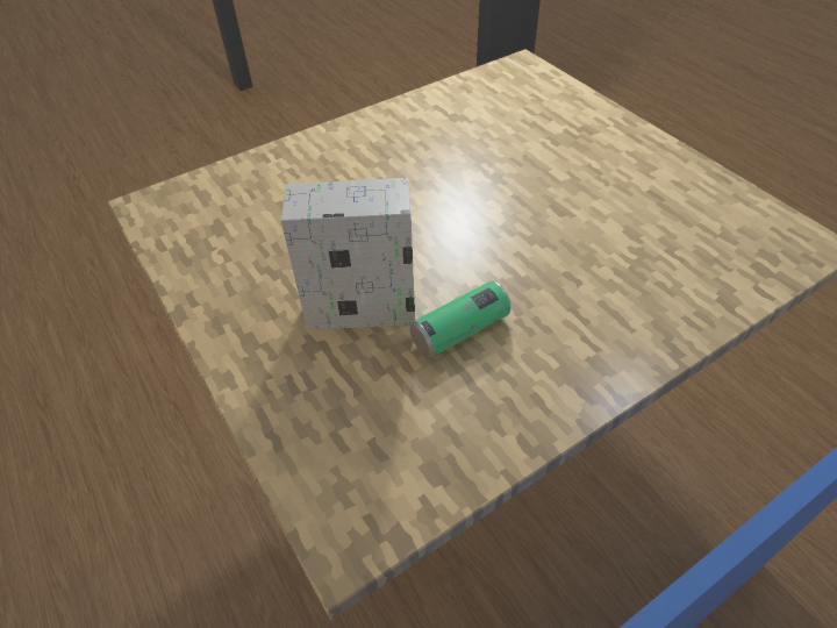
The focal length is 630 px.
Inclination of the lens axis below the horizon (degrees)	49
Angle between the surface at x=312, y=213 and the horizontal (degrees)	2
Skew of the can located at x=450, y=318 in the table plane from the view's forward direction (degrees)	58
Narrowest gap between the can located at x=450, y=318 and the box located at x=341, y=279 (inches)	0.7
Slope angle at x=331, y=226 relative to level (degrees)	90
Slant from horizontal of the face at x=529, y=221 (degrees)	0
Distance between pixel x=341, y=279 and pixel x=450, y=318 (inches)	5.8
